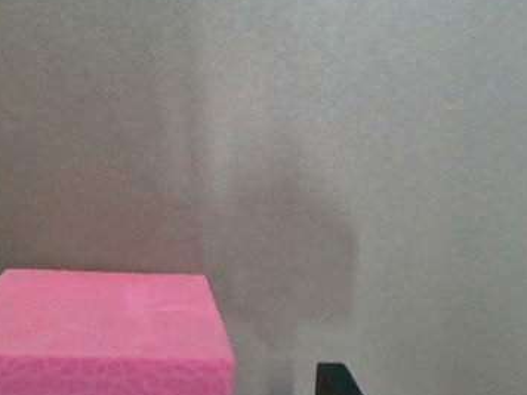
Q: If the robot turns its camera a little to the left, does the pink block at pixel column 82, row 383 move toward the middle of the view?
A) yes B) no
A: A)
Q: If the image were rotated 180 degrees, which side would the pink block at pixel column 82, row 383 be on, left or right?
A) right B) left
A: A)
